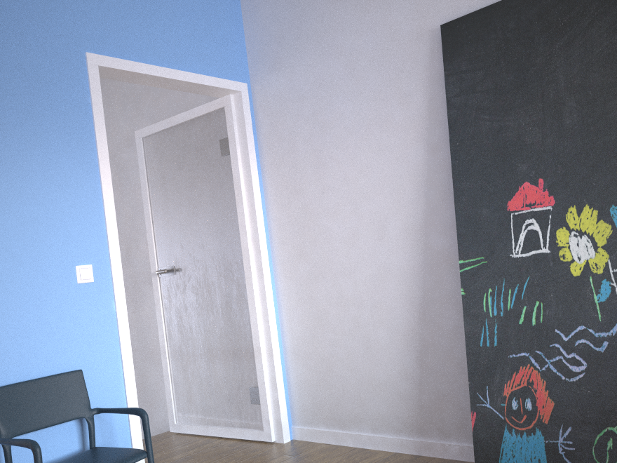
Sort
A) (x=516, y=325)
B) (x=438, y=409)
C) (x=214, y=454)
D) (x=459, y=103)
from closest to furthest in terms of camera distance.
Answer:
1. (x=516, y=325)
2. (x=459, y=103)
3. (x=438, y=409)
4. (x=214, y=454)

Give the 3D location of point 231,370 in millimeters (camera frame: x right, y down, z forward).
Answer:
(-478, 854, 3782)

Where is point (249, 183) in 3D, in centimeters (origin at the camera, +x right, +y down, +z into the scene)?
(-34, -28, 366)

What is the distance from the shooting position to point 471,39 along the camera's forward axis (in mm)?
2771

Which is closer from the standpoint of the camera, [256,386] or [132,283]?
[256,386]

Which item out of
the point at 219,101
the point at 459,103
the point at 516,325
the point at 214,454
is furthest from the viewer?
the point at 219,101

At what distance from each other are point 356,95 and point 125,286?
2.51 metres

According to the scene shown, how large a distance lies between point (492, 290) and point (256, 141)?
5.72ft

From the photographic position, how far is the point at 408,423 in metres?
3.09

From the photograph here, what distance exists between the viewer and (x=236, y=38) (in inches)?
147

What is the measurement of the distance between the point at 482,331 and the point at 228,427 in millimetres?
1885

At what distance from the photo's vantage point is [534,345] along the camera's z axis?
248 cm

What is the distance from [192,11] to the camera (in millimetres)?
3501

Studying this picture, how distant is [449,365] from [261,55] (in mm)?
2060

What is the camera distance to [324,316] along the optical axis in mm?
3435

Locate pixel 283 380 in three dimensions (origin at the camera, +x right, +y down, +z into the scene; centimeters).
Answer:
(-15, 88, 363)

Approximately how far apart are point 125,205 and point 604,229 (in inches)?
135

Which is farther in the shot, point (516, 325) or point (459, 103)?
point (459, 103)

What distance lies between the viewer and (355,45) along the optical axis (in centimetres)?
324

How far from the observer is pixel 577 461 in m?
2.34

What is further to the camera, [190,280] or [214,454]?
[190,280]

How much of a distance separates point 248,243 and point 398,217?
3.23 ft

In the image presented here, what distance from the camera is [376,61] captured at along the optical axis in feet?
10.4
